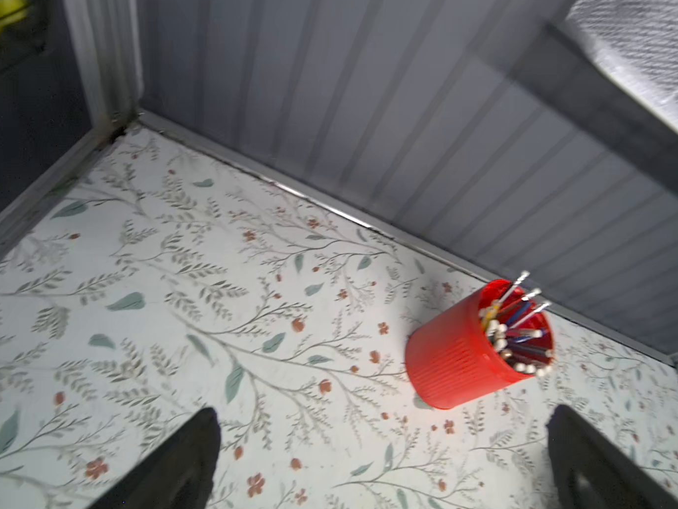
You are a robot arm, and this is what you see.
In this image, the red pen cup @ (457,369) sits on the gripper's right.
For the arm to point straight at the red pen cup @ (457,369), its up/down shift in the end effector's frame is 20.1 cm down.
